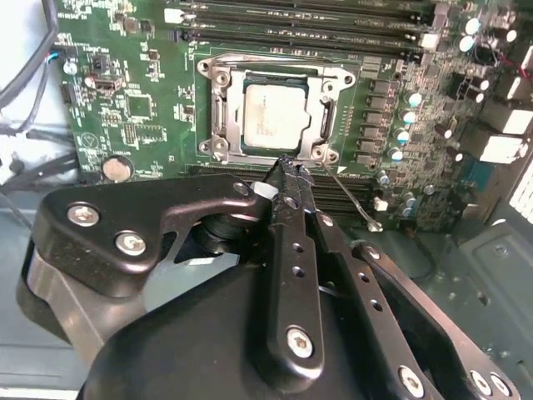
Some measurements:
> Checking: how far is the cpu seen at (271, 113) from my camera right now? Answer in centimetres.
Roughly 22.0 cm
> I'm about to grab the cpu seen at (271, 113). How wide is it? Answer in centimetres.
Roughly 4.4 cm
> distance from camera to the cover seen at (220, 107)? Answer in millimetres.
Roughly 220 mm
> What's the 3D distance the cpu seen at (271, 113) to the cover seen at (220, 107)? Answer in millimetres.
Roughly 35 mm
